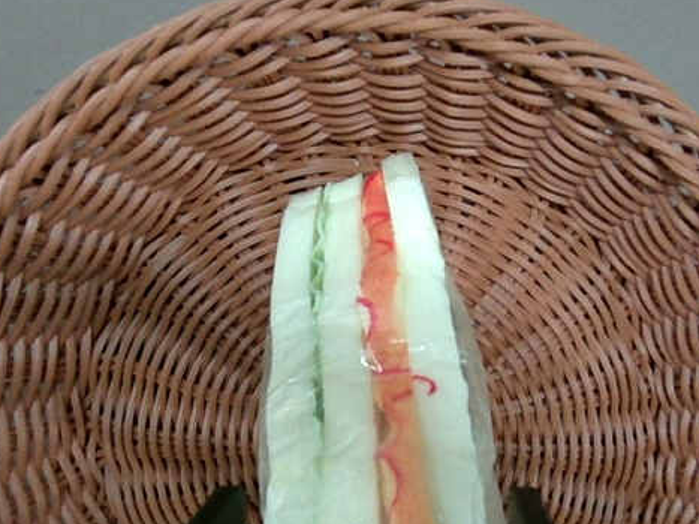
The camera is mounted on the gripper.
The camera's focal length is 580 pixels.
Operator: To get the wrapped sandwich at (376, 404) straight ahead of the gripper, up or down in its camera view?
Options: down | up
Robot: up
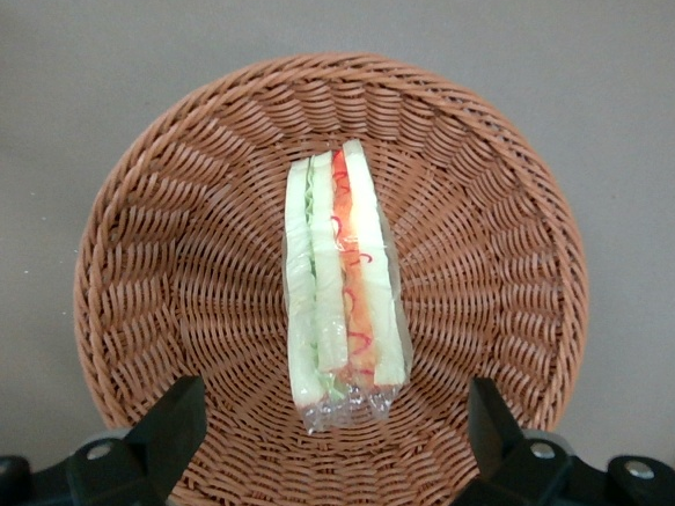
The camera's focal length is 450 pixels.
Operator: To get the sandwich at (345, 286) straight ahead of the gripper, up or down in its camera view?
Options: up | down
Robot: up
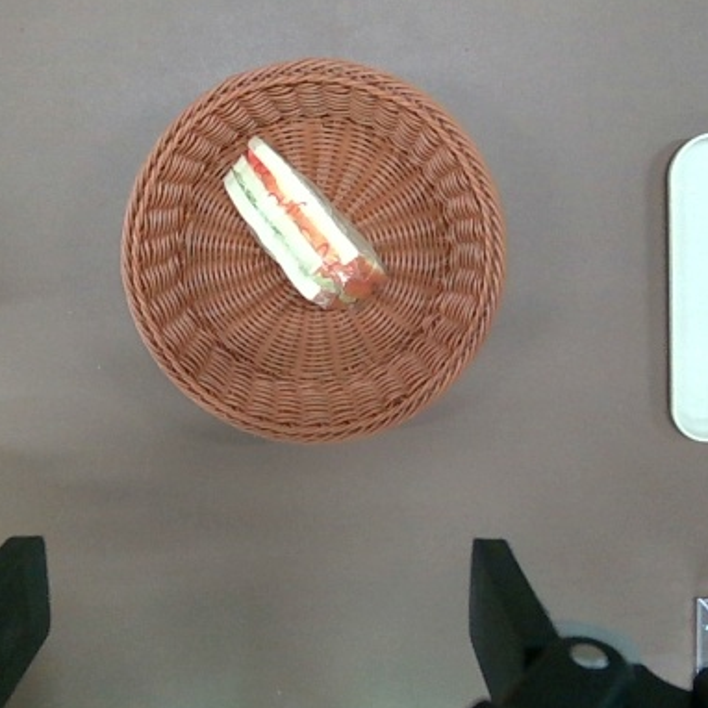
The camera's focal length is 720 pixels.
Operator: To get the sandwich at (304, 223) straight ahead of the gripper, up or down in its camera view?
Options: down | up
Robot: up
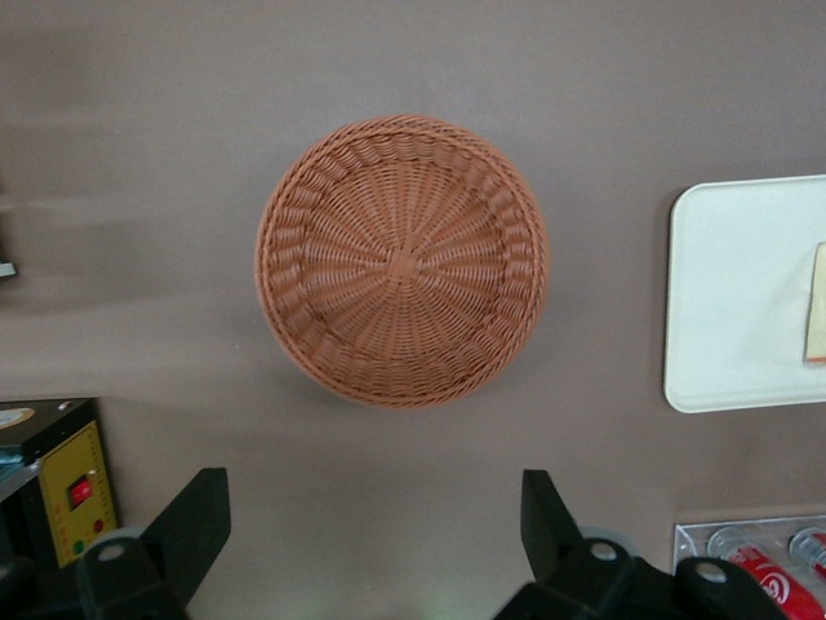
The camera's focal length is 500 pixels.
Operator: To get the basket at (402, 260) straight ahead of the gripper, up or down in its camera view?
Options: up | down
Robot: up
